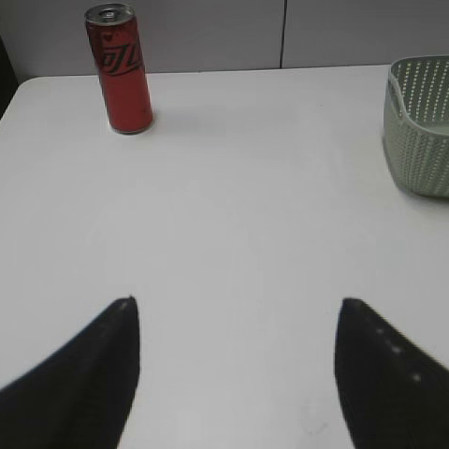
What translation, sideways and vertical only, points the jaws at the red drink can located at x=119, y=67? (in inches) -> Left by 4.6 inches / up by 1.5 inches.
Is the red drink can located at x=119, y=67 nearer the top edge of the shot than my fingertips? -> Yes.
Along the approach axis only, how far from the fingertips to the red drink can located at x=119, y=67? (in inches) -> Roughly 15.9 inches.
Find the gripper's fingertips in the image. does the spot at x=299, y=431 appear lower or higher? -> Lower.
